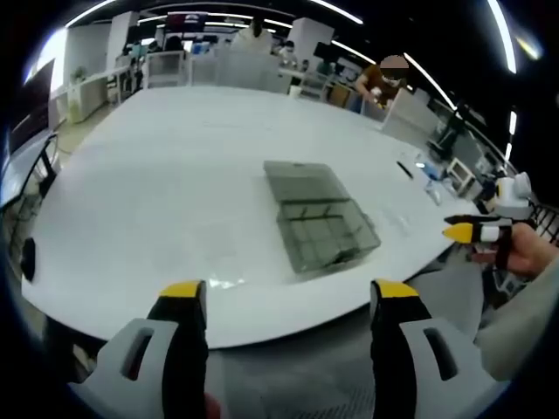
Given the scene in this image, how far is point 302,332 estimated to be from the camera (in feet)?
0.687

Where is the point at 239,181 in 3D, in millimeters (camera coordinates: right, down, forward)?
(-101, -45, 379)

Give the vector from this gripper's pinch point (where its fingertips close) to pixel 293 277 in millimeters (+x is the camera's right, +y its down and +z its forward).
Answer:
(10, 62, 140)

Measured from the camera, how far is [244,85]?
103.2 centimetres

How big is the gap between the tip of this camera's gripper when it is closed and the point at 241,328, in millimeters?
140

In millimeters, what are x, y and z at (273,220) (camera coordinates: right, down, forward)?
(-25, 32, 331)

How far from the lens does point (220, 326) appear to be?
184 mm

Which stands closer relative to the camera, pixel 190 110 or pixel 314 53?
pixel 190 110

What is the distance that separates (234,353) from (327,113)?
1.136 metres

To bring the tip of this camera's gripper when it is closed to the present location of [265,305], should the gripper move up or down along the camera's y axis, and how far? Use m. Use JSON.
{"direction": "down", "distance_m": 0.089}

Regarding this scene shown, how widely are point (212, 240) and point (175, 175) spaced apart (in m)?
0.179

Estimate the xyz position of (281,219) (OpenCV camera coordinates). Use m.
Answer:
(-0.010, 0.028, 0.305)

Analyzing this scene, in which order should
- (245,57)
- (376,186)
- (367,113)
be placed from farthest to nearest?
(367,113), (245,57), (376,186)

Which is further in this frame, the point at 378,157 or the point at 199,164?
the point at 378,157

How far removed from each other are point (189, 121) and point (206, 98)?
30.4 centimetres

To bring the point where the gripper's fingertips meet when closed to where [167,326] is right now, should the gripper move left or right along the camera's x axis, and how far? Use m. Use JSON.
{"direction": "left", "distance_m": 0.051}

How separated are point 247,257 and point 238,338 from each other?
122 millimetres

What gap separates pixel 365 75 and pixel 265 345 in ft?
6.209

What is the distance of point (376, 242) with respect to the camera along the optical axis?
30.2 cm

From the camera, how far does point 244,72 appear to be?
975 mm

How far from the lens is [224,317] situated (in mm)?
195

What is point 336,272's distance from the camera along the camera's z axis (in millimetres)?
288

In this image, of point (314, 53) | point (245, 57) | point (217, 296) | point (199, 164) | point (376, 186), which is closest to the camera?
point (217, 296)

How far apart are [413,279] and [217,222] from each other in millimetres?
416

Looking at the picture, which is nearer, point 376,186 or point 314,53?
point 376,186

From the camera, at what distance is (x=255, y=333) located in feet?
0.629

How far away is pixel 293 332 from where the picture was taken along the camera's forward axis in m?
0.204
